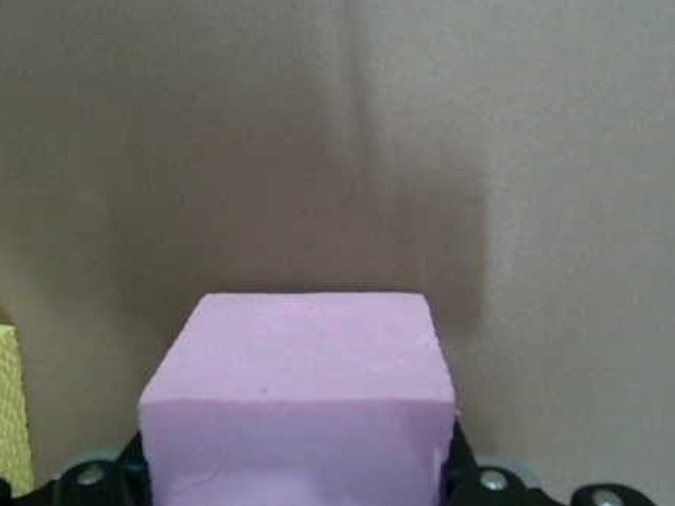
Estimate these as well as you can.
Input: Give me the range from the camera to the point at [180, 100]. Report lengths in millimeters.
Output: Looks like 164 millimeters.
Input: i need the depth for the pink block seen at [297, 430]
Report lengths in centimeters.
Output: 12.0 centimeters, roughly.
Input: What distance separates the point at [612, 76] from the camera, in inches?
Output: Roughly 6.1 inches.
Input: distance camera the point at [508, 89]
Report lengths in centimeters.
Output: Around 15.9 centimeters.
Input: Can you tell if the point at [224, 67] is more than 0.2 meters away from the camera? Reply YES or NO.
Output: NO
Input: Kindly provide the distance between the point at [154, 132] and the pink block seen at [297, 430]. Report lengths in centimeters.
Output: I'd say 9.4 centimeters.
